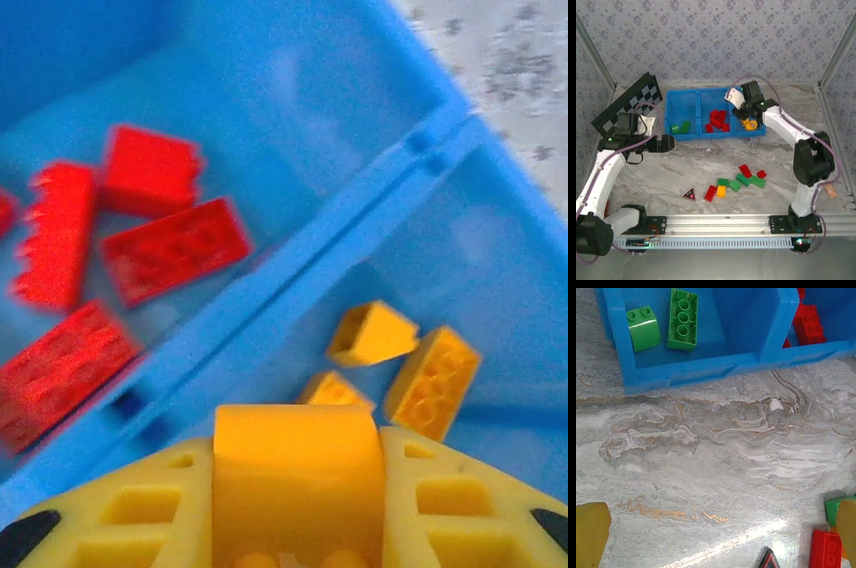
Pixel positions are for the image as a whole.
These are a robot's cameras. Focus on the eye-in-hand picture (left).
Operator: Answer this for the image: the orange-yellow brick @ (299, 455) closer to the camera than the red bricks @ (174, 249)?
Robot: Yes.
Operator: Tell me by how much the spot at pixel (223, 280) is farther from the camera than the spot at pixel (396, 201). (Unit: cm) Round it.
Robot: 7 cm.
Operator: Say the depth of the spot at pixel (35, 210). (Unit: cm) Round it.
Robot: 19 cm.
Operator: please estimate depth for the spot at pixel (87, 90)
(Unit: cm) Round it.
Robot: 24 cm.
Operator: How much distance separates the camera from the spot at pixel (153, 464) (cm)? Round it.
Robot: 8 cm.
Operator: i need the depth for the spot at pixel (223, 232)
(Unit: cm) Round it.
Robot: 23 cm.
